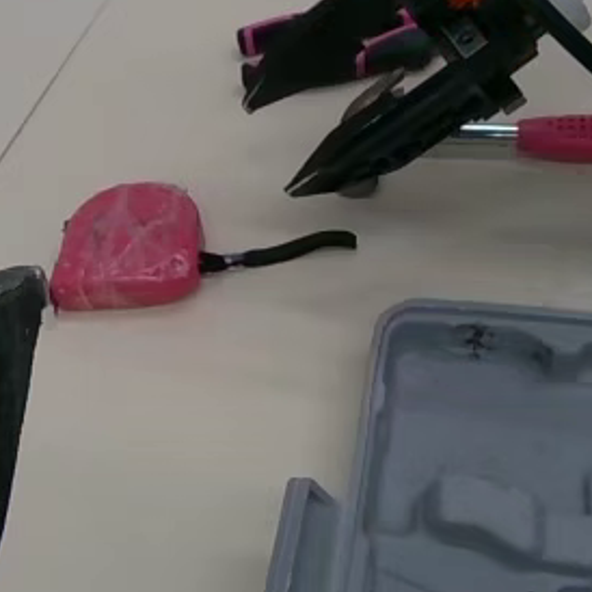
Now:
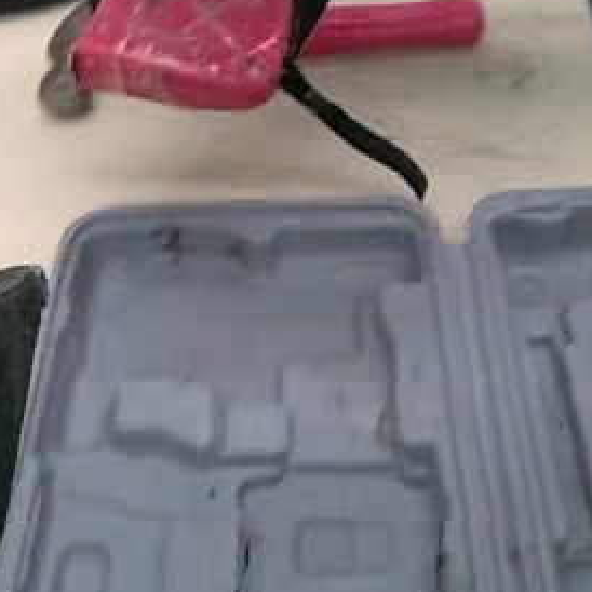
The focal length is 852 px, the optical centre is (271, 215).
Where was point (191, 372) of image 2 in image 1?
[497, 471]
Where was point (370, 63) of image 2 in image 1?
out of view
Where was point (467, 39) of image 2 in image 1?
out of view
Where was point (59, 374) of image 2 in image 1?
[376, 456]
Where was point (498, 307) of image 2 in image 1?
out of view
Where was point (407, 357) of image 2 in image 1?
out of view
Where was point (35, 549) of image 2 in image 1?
out of view
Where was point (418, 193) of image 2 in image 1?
out of view
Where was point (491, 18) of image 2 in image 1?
out of view
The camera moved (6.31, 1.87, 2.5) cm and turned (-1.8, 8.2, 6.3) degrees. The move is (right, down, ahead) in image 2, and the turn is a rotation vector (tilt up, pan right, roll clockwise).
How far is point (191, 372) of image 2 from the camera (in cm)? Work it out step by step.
In image 1: (497, 471)
Lens distortion: small
Without the rotation = (497, 471) rotated by (1.8, -8.2, -6.3) degrees = (393, 416)
Disparity in x = 393 - 191 = 202 px
Pixels from centre = 393 - 271 = 122 px
Depth = (focal length × move right - pixels from centre × move ahead) / disparity = (852 × 6.31 - 122 × 2.5) / 202 = (5376.12 - 305) / 202 = 5071.12 / 202 = 25.1 cm
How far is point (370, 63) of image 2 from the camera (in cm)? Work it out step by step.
In image 1: out of view, so can't triangulate
Depth by eye ≈ 33.8 cm
